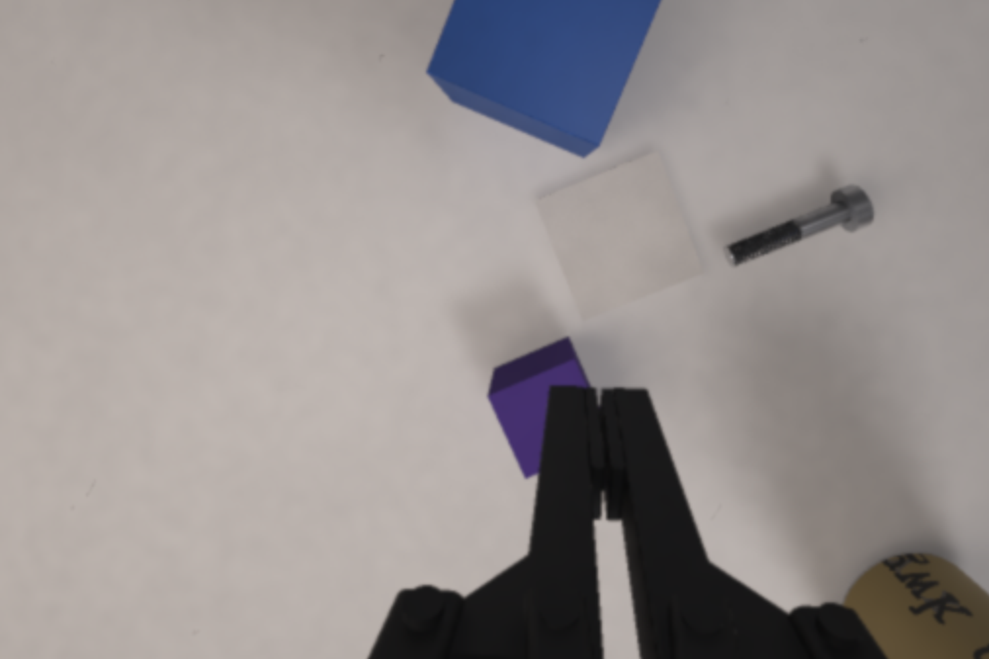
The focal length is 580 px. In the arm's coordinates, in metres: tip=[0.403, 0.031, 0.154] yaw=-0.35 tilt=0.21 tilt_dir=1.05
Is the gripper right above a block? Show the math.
Block: pixel (528, 395)
Spot straight below the gripper: (570, 318)
Offset right in the picture ≈ -0.015 m
Offset up in the picture ≈ -0.018 m
Picture right, in the arm's axes = (cos(yaw), sin(yaw)) = (cos(-0.35), sin(-0.35)) = (0.939, -0.343)
Picture up, in the arm's axes = (-sin(yaw), cos(yaw)) = (0.343, 0.939)
Move = offset right · picture right + offset up · picture up = -0.015 · (0.939, -0.343) + (-0.018) · (0.343, 0.939) = (-0.020, -0.012) m
Target = tip + move = (0.403, 0.031) + (-0.020, -0.012) = (0.383, 0.019) m
Distance to move = √((-0.020)² + (-0.012)²) = 0.023 m
Lined up (within 0.02 m)? 0.023 ≥ 0.02, so no
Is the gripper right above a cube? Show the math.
Cube: pixel (546, 26)
Spot straight below the gripper: (570, 318)
Offset right in the picture ≈ -0.013 m
Offset up in the picture ≈ 0.086 m
Picture right, in the arm's axes = (cos(yaw), sin(yaw)) = (cos(-0.35), sin(-0.35)) = (0.939, -0.343)
Picture up, in the arm's axes = (-sin(yaw), cos(yaw)) = (0.343, 0.939)
Move = offset right · picture right + offset up · picture up = -0.013 · (0.939, -0.343) + 0.086 · (0.343, 0.939) = (0.017, 0.085) m
Target = tip + move = (0.403, 0.031) + (0.017, 0.085) = (0.420, 0.116) m
Distance to move = √(0.017² + 0.085²) = 0.087 m
Lined up (within 0.02 m)? 0.087 ≥ 0.02, so no
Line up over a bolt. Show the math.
Bolt: pixel (843, 212)
Spot straight below the gripper: (570, 318)
Offset right in the picture ≈ 0.087 m
Offset up in the picture ≈ 0.041 m
Picture right, in the arm's axes = (cos(yaw), sin(yaw)) = (cos(-0.35), sin(-0.35)) = (0.939, -0.343)
Picture up, in the arm's axes = (-sin(yaw), cos(yaw)) = (0.343, 0.939)
Move = offset right · picture right + offset up · picture up = 0.087 · (0.939, -0.343) + 0.041 · (0.343, 0.939) = (0.096, 0.009) m
Target = tip + move = (0.403, 0.031) + (0.096, 0.009) = (0.499, 0.040) m
Distance to move = √(0.096² + 0.009²) = 0.096 m
Already lined up (within 0.02 m)? 0.096 ≥ 0.02, so no
